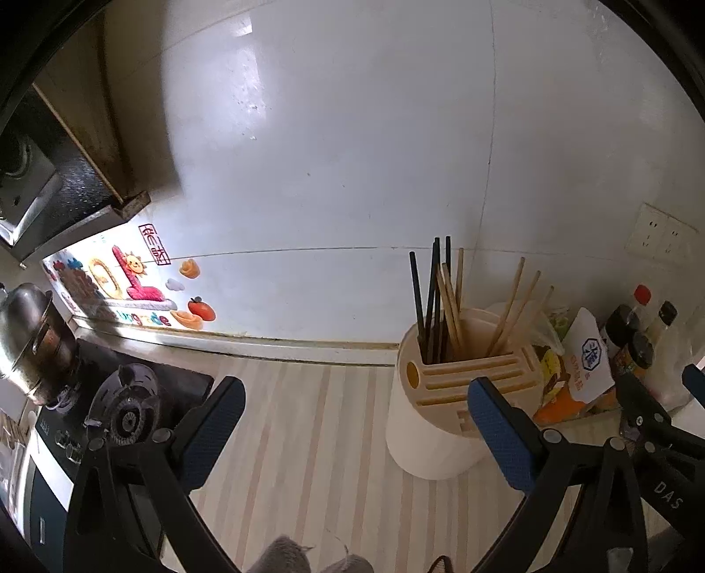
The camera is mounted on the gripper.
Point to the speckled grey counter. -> I don't see any speckled grey counter in this image.
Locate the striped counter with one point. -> 309,441
